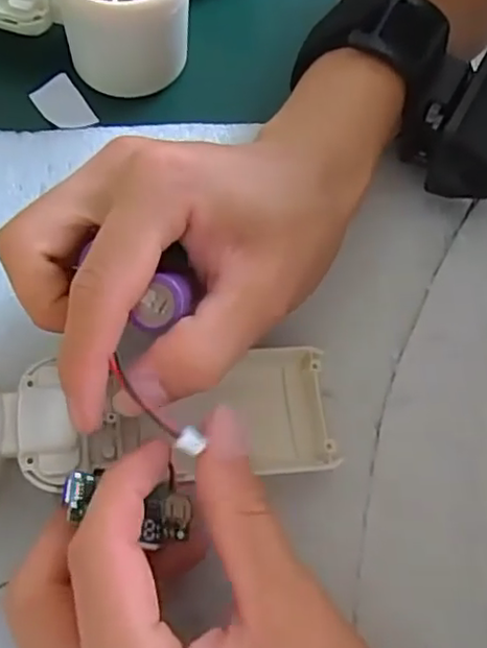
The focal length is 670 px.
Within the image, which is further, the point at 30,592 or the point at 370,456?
the point at 370,456

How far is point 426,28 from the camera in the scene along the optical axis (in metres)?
0.260

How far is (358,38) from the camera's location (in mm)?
252

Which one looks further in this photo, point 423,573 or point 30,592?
point 423,573

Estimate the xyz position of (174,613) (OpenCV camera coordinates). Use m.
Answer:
(-0.023, 0.093, 0.226)

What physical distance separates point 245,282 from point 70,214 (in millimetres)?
56

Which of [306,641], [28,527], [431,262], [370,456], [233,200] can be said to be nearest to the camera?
[306,641]

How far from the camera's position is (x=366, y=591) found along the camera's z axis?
0.768ft

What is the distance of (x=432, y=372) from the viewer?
25.8 cm

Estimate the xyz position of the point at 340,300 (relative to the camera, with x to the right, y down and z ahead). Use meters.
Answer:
(0.039, -0.011, 0.276)

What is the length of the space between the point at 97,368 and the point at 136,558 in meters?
0.050

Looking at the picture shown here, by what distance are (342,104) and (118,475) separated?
15.7 cm

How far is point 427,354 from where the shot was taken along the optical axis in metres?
0.262

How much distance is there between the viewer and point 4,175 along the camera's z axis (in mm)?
269

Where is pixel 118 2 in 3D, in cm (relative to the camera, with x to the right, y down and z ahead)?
(-5.0, -12.8, 25.2)

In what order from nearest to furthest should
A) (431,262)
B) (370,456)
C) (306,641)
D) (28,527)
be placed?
1. (306,641)
2. (28,527)
3. (370,456)
4. (431,262)

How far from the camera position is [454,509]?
0.248 m

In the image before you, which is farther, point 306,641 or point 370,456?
point 370,456

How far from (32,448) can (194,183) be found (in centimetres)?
9.4

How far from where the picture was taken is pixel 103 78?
29.2cm

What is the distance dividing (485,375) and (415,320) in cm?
3.2

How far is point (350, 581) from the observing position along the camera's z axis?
0.771 ft
